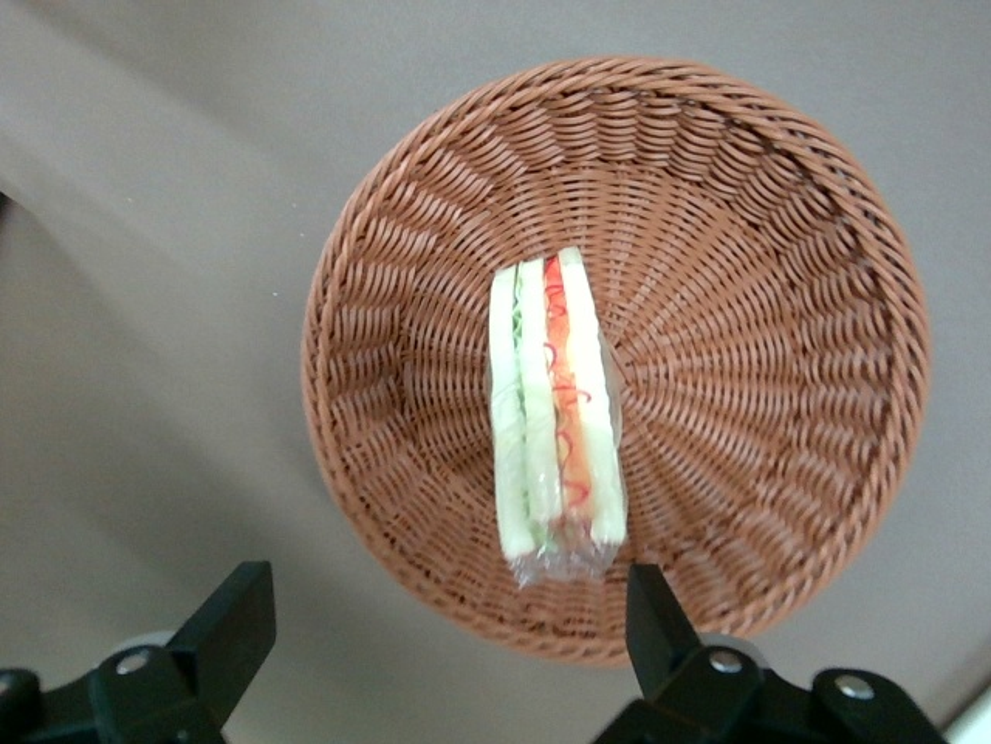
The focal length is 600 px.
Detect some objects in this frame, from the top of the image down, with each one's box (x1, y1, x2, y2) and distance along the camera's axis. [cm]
brown wicker basket: [302, 57, 928, 665], 31.0 cm
wrapped sandwich: [489, 248, 627, 584], 22.7 cm

